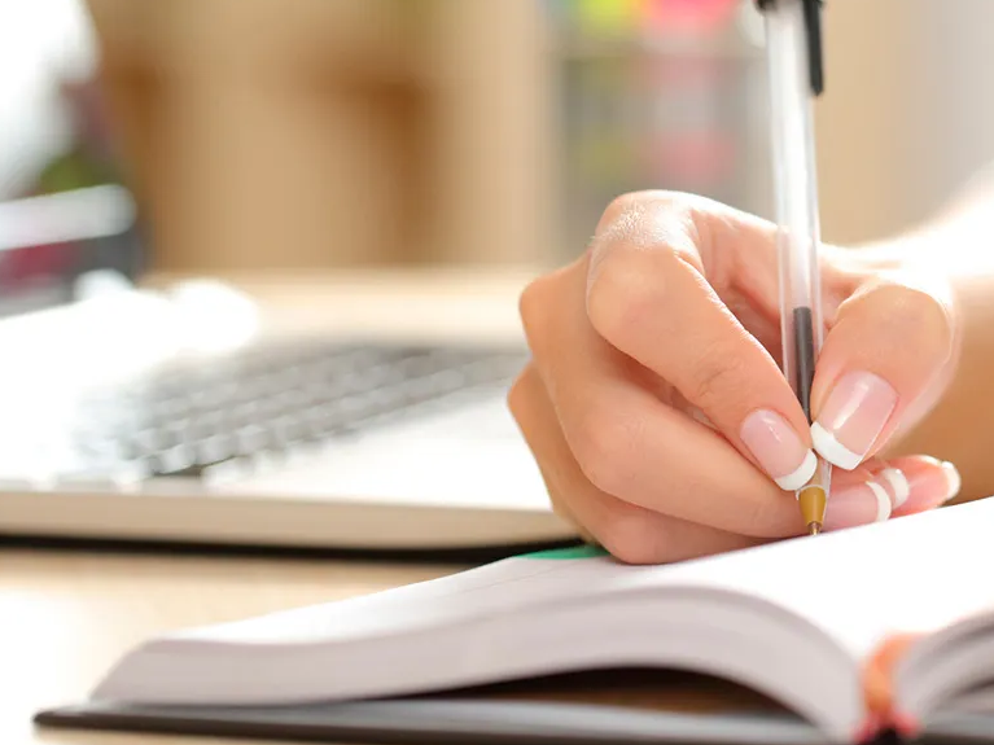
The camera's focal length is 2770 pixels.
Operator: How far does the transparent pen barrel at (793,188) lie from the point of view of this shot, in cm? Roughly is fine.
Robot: That's 64 cm.
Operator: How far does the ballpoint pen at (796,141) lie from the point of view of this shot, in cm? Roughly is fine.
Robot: That's 64 cm.
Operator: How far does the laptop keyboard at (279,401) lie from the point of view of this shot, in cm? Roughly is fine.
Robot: That's 87 cm.
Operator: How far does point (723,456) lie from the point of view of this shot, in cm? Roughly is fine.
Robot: That's 59 cm.
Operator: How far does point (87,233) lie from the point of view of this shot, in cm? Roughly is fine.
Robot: That's 112 cm.
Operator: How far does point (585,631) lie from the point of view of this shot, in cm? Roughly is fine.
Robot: That's 53 cm.
